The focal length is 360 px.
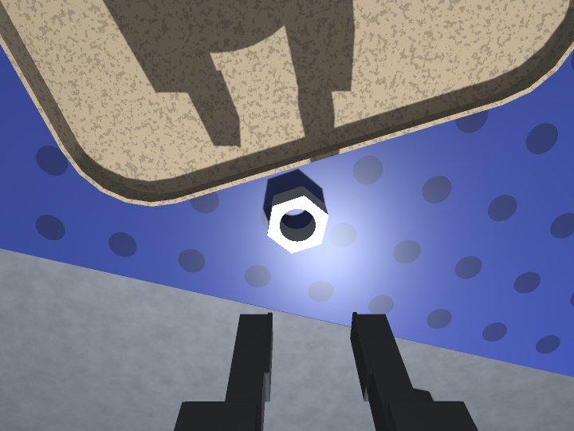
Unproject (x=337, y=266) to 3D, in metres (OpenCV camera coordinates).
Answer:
(0.033, 0.034, 0.236)

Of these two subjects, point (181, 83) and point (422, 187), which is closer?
point (181, 83)

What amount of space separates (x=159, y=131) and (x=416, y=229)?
0.16 meters

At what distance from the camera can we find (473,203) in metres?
0.22

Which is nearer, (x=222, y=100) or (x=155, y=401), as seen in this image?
(x=222, y=100)

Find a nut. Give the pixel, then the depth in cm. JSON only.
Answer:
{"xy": [302, 234], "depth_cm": 21.6}

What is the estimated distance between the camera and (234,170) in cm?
20.5

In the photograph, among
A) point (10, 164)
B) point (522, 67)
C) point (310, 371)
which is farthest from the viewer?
point (310, 371)

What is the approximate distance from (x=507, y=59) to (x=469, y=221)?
9.3 centimetres

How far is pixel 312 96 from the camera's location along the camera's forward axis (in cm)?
19.0

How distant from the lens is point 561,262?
0.775 feet

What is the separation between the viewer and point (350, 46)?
18.0 centimetres

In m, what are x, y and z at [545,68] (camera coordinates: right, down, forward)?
(0.128, -0.073, 0.177)

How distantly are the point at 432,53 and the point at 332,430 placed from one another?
5.062 feet

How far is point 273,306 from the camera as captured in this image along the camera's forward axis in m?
0.25

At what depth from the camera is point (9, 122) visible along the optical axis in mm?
196

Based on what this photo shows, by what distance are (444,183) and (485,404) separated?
59.47 inches

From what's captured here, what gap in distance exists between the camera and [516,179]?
213 millimetres
